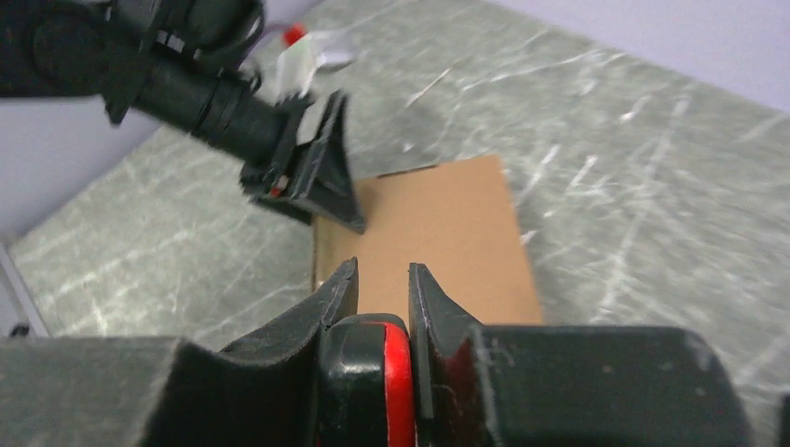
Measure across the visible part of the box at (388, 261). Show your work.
Real span ≈ 18.3 cm
Endpoints: (313, 275), (519, 238)
Apparent span = √((519 - 313)² + (275 - 238)²) = 209 px
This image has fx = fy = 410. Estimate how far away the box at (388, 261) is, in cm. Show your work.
Distance from the camera = focal length · real span / apparent span = 410 · 18.3 / 209 = 35.9 cm
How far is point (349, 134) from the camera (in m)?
0.52
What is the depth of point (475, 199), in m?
0.37
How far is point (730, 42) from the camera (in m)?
0.42
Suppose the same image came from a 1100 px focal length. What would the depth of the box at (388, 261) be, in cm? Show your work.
Distance from the camera = focal length · real span / apparent span = 1100 · 18.3 / 209 = 96.3 cm
